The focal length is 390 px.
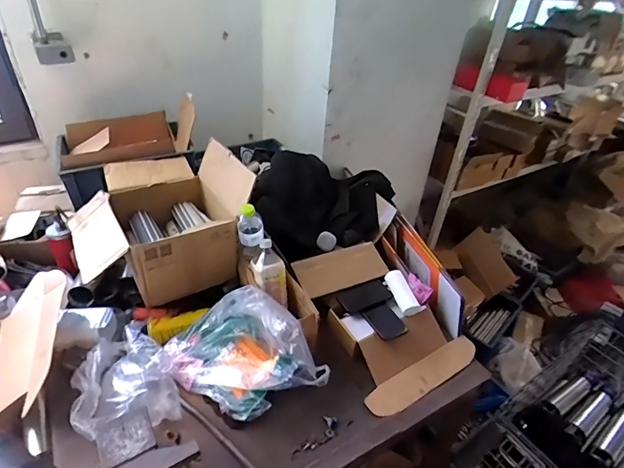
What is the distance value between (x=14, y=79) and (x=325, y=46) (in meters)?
1.055

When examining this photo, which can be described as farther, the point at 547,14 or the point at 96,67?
the point at 547,14

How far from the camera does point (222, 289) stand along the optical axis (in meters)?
1.094

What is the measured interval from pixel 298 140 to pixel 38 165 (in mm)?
1002

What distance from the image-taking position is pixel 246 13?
1.607 metres

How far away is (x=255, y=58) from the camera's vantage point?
1.728m

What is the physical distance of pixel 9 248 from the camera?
112.8cm

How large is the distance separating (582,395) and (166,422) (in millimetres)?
1373

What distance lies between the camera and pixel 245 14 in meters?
1.610

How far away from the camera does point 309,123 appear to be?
61.85 inches

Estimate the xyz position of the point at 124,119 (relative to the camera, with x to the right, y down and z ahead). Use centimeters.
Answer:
(-65.5, -39.9, 136.5)

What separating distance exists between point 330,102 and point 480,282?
126.7 centimetres

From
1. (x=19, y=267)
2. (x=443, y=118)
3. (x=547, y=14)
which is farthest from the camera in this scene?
(x=547, y=14)

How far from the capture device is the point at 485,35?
1588 mm

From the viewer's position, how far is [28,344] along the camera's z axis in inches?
35.13

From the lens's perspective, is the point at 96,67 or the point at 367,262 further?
the point at 96,67

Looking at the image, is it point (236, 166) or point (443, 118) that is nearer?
point (236, 166)

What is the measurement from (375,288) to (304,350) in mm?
348

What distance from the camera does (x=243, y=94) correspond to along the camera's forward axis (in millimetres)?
1833

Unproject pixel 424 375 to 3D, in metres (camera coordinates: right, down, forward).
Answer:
(0.284, 0.359, 0.989)

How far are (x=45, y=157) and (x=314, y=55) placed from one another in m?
1.062

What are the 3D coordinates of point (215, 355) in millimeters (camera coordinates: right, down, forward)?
(-231, 291, 934)

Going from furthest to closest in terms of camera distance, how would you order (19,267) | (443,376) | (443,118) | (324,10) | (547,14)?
(547,14), (443,118), (324,10), (19,267), (443,376)
